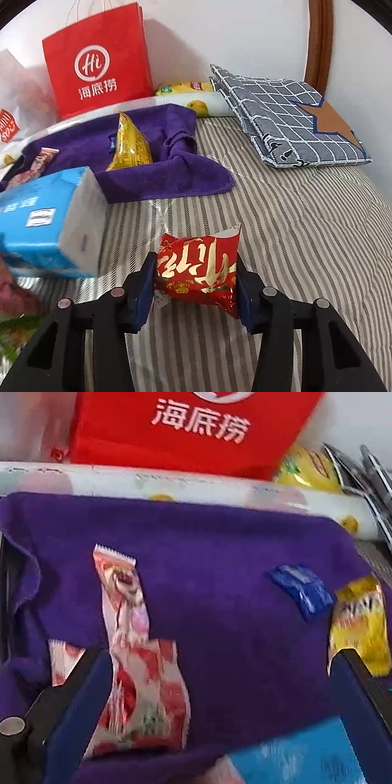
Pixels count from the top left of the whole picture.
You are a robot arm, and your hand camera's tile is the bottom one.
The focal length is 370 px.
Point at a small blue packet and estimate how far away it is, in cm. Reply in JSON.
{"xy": [302, 590], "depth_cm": 32.0}
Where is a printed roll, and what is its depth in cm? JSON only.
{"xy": [95, 491], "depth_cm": 28.2}
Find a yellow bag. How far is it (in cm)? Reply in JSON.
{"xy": [359, 626], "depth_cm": 28.6}
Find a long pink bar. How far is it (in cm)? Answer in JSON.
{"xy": [122, 593], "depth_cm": 23.0}
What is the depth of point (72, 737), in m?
0.077
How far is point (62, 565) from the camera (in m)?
0.255
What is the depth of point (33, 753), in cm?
6.4
